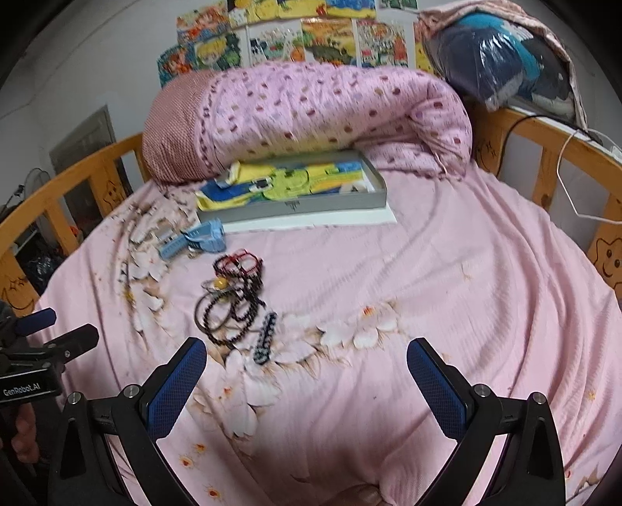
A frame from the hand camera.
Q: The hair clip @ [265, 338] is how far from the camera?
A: It's 0.223 m away.
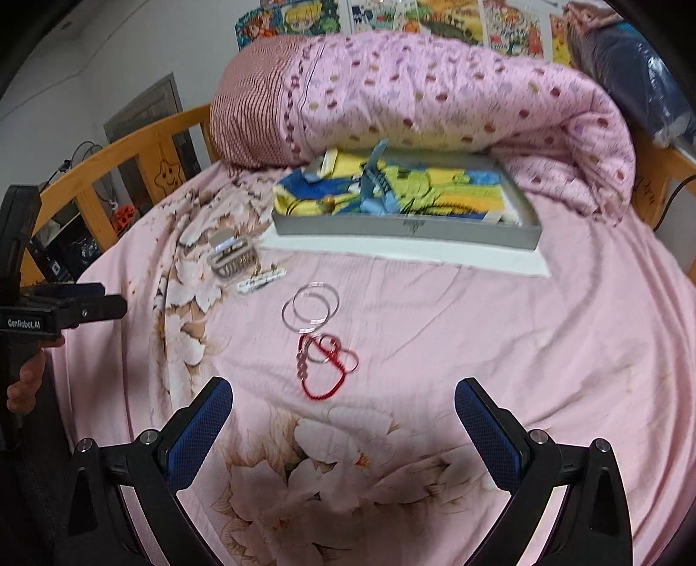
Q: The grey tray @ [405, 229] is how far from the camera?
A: It's 0.295 m away.
